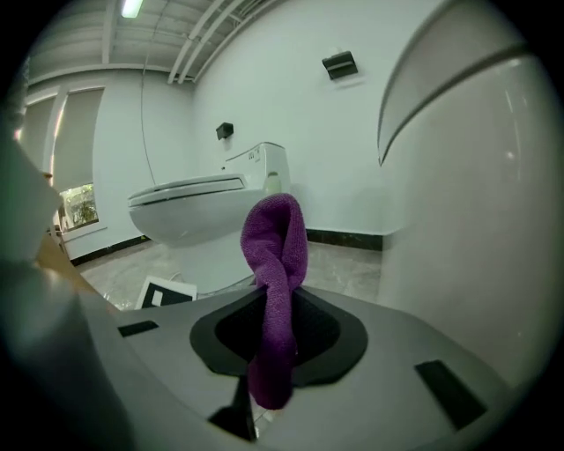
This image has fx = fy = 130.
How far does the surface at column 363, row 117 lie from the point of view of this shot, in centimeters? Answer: 51.8
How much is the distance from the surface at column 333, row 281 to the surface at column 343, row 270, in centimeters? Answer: 8.8
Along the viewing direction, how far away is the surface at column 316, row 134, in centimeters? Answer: 69.9
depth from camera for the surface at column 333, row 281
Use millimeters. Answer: 494
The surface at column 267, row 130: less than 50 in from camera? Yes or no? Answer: Yes.
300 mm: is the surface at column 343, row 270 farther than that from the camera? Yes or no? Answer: Yes.
